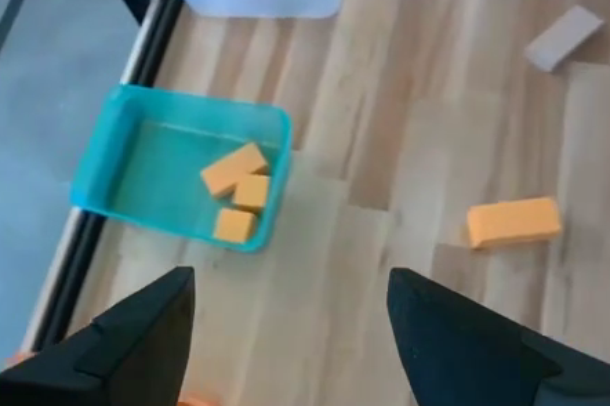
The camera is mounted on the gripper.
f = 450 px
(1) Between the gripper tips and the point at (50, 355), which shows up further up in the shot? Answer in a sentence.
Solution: The gripper tips are further up in the shot.
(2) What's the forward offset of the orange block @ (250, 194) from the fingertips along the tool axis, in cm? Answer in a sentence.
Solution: Looking down the gripper's axis, the fingertips are behind the orange block @ (250, 194) by 29.1 cm.
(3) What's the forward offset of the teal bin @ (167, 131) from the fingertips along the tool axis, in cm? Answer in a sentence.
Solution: Looking down the gripper's axis, the fingertips are behind the teal bin @ (167, 131) by 37.8 cm.
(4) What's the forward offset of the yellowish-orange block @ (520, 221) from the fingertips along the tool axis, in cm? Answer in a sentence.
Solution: Looking down the gripper's axis, the fingertips are behind the yellowish-orange block @ (520, 221) by 23.0 cm.
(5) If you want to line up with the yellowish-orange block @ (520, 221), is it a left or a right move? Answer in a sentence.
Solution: To reach the yellowish-orange block @ (520, 221), the hand has to go right.
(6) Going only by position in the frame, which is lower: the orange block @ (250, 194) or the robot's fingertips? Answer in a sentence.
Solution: In the frame, the robot's fingertips appear lower than the orange block @ (250, 194).
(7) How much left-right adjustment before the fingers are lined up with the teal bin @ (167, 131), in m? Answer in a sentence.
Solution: Centering the tool tip on the teal bin @ (167, 131) calls for a sideways translation of 0.108 m to the left.
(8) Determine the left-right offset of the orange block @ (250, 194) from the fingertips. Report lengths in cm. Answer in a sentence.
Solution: The side-to-side move that centers the gripper on the orange block @ (250, 194) is 1.8 cm to the left.
